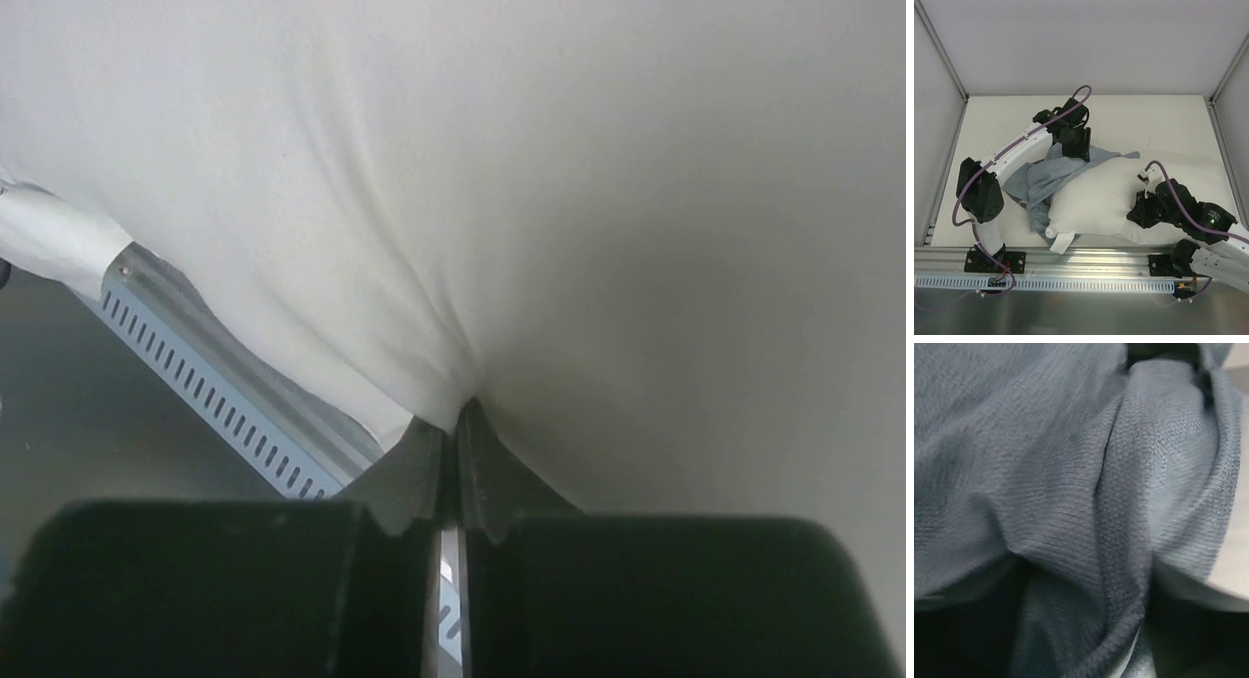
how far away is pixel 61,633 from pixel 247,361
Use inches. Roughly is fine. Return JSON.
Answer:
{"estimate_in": 14}
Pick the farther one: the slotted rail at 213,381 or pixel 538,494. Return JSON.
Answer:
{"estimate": "slotted rail at 213,381"}
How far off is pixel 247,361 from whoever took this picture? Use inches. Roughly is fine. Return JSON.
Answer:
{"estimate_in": 15}
